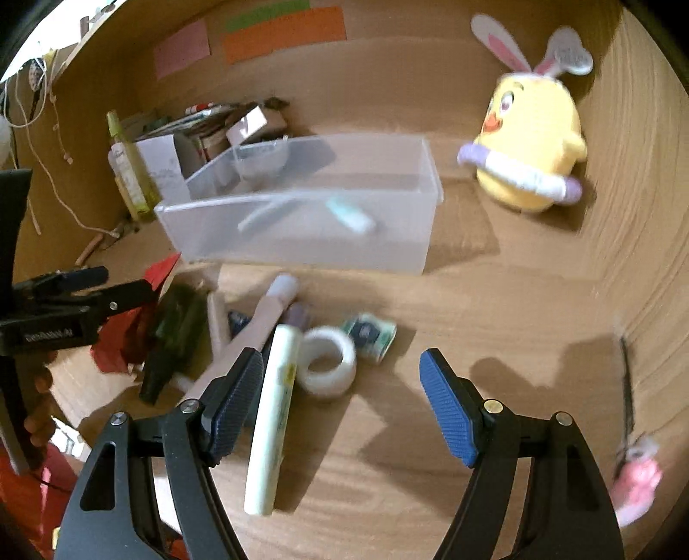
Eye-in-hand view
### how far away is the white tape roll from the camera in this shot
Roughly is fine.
17cm

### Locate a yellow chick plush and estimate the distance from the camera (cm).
<530, 142>, 18cm

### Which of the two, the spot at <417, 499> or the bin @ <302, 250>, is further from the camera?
the bin @ <302, 250>

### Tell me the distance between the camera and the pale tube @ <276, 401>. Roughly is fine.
12cm

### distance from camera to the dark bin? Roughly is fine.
can't see any dark bin

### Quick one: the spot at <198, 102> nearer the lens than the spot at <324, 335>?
no

